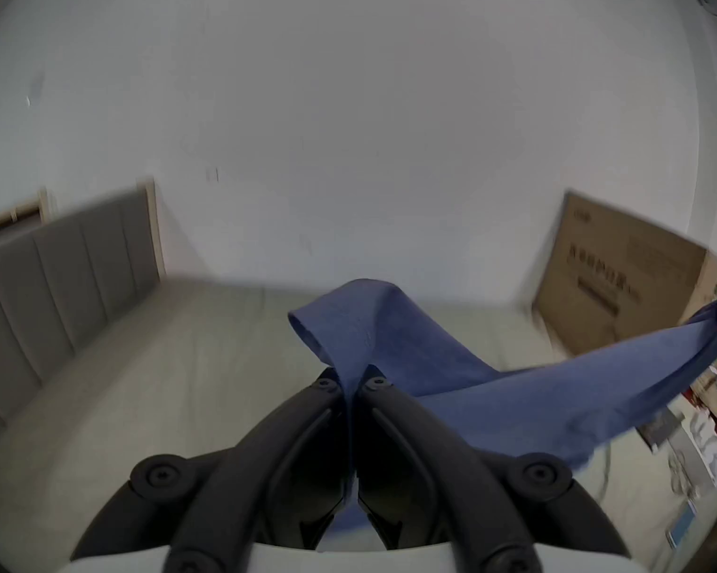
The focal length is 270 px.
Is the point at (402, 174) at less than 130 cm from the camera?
yes
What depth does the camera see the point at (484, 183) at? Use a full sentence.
The point at (484, 183) appears at a camera distance of 77.5 cm.
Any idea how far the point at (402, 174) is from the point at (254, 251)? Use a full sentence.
The estimated distance from the point at (254, 251) to the point at (402, 174) is 55.5 cm.
